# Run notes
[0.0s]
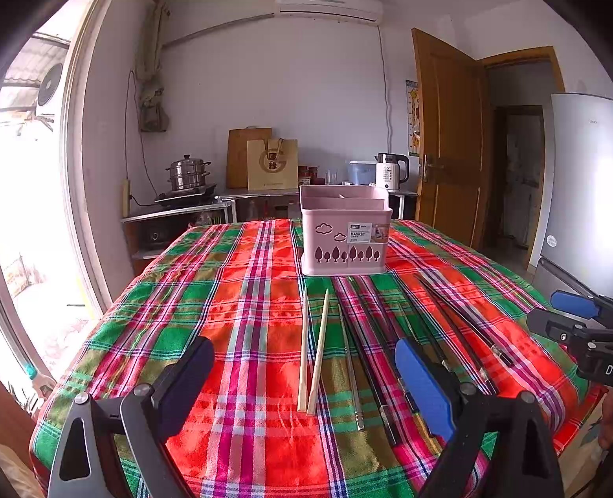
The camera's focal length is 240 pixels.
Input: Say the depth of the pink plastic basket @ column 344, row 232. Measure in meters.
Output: 0.376 meters
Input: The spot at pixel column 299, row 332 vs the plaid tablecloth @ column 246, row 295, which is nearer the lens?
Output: the spot at pixel column 299, row 332
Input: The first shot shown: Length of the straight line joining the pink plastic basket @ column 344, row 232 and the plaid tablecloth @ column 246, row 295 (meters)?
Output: 0.177 meters
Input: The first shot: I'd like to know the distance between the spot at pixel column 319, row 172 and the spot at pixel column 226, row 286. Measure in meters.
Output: 1.518 meters
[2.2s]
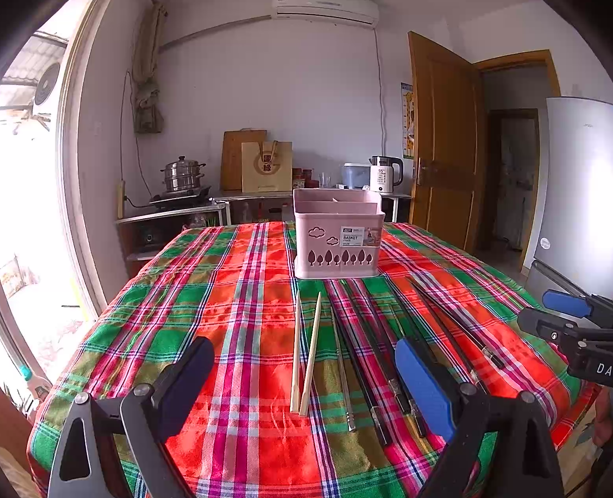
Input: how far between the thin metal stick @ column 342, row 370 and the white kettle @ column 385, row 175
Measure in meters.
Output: 1.336 meters
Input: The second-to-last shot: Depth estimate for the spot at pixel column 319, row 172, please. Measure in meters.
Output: 1.725 meters
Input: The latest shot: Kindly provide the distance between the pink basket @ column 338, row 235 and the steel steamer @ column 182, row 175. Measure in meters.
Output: 1.301 meters
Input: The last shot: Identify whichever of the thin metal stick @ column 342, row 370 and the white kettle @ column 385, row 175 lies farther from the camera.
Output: the white kettle
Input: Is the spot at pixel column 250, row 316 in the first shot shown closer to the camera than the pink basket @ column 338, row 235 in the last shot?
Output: yes
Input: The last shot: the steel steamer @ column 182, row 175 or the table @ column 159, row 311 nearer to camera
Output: the table
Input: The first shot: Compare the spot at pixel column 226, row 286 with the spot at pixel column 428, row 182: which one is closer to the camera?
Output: the spot at pixel column 226, row 286
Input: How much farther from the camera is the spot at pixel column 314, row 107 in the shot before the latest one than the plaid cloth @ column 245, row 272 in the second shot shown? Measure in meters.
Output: 1.146 meters
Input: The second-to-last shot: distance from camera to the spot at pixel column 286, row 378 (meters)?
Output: 0.198 meters
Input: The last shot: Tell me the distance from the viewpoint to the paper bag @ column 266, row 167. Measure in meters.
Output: 1.415 meters
